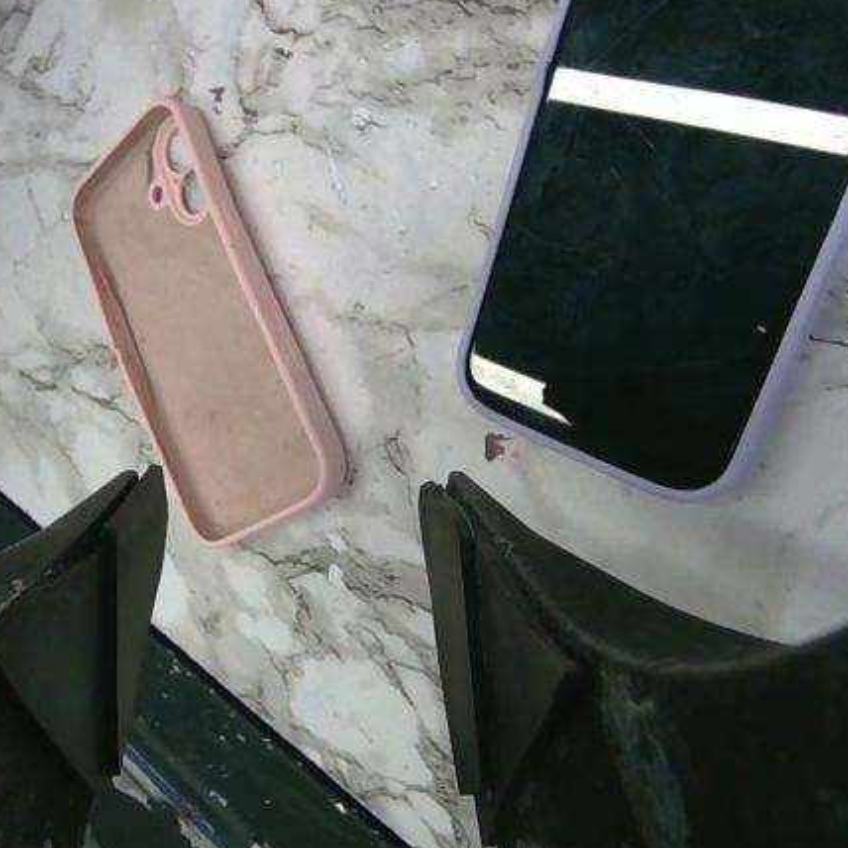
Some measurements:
After spinning the image a full circle, would the pink case at (232, 411) lie right or left of centre?

left

If the pink case at (232, 411) were pushed a little toward the right edge of the frame, would it get farther from the centre?

no

Which way, left or right, should the phone at (734, 60) be pushed, as seen from the camera, to bring it to the middle of the picture?

left

